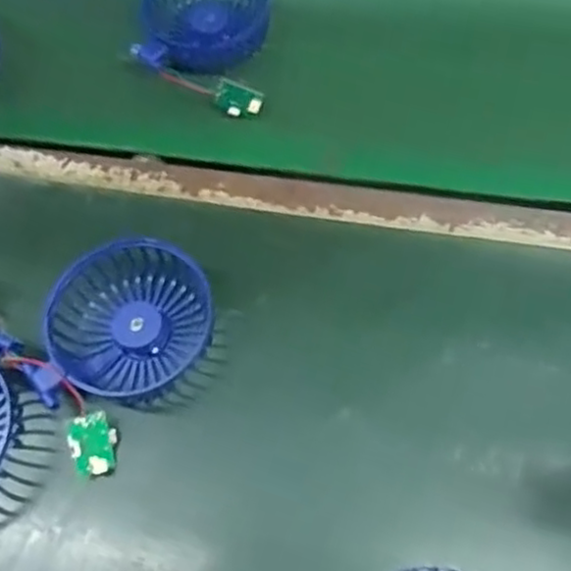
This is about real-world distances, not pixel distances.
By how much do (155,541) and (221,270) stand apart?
14.8cm

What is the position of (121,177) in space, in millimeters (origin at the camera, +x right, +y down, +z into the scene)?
(-106, -70, 450)

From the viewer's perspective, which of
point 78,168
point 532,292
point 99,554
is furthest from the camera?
point 78,168

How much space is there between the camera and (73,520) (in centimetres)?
36.1

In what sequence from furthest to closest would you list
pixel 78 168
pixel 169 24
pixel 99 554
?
pixel 169 24, pixel 78 168, pixel 99 554

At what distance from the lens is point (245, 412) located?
14.90 inches

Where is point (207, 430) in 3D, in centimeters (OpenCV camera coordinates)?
(-4.2, 7.8, 37.6)

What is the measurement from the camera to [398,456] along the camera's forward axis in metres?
0.364

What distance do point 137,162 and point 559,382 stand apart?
29.0 centimetres

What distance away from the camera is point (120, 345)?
0.386 m

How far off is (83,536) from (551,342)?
267 mm

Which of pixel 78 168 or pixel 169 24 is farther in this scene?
pixel 169 24

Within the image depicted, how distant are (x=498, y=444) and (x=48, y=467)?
24.4cm

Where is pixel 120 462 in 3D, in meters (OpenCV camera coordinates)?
(-0.088, 0.094, 0.370)

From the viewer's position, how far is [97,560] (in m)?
0.350

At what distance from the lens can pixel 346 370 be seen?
382mm

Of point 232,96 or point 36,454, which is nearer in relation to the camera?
point 36,454

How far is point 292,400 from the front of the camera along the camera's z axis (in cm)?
37.8

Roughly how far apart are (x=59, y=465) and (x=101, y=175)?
184mm

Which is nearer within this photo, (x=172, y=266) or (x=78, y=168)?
(x=172, y=266)

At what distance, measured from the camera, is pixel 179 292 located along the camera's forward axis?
401mm

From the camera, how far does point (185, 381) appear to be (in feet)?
1.257

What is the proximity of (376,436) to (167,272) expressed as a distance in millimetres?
151
